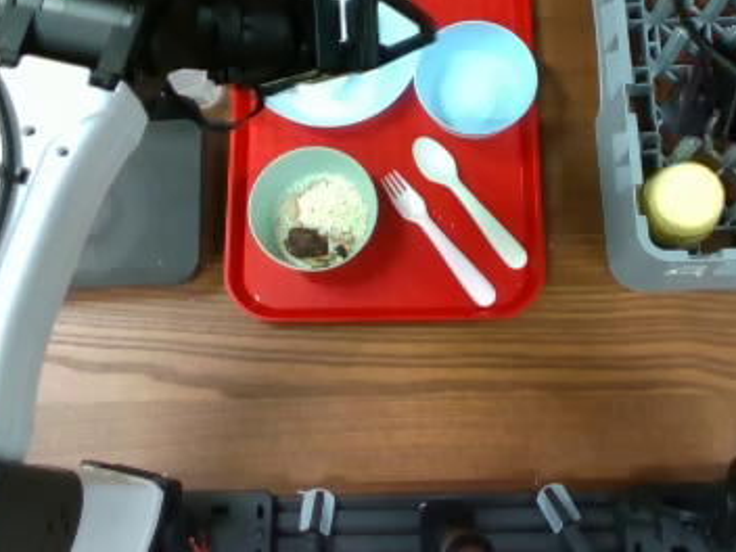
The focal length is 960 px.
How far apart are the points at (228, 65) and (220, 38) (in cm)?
2.5
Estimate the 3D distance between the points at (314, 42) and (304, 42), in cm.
1.1
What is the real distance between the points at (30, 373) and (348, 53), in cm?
26.2
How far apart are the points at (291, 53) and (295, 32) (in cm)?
1.3
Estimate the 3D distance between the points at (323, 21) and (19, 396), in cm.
27.3
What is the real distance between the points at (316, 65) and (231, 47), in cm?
5.2
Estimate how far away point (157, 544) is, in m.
0.684
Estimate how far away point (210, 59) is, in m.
0.567
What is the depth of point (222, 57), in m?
0.570
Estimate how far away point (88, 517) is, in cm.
56.1
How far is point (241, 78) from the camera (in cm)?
64.2
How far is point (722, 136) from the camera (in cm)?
61.0
